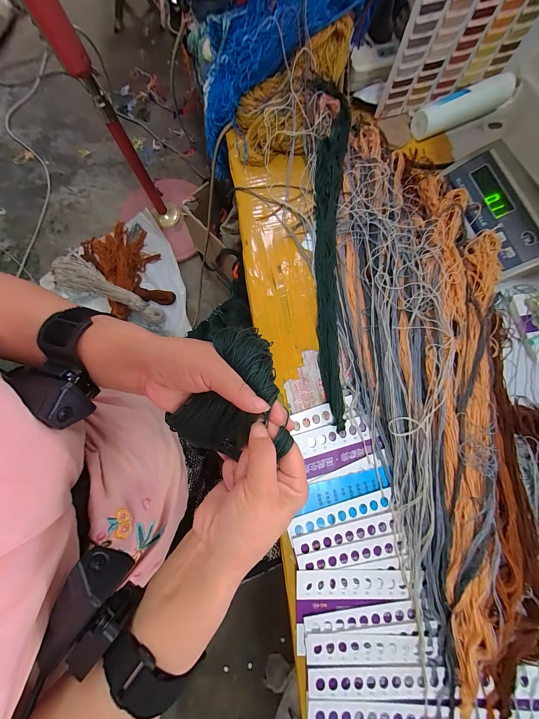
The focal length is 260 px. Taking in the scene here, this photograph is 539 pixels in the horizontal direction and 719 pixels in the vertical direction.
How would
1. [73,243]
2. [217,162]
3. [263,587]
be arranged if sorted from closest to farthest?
[217,162], [263,587], [73,243]

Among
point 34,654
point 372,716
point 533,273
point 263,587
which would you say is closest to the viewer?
point 34,654

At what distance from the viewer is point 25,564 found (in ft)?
0.523

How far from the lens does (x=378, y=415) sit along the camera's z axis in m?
0.328

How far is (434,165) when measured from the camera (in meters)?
0.403

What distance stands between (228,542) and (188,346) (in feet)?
0.448

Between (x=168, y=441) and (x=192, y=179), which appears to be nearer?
(x=168, y=441)

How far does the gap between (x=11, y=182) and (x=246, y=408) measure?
162.1 cm

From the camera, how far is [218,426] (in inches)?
8.42

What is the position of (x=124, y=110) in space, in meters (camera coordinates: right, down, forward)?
(-0.651, -1.115, 1.170)

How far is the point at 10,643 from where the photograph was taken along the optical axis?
0.137 metres

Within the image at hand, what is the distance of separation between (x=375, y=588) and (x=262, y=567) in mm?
140

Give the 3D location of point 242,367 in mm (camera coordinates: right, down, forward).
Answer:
(-21, 6, 205)

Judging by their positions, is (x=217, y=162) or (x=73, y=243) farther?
(x=73, y=243)

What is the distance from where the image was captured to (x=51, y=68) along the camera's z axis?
3.995ft

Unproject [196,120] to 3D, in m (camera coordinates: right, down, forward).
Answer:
(-0.337, -1.096, 1.199)

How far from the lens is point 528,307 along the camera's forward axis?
0.345 metres

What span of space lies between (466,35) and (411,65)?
0.225 feet

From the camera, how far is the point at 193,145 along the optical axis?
1163 mm

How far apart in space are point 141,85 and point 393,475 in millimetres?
1853

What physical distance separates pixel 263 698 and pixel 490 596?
0.852m

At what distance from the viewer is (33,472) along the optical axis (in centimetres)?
17.7

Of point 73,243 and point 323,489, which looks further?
point 73,243
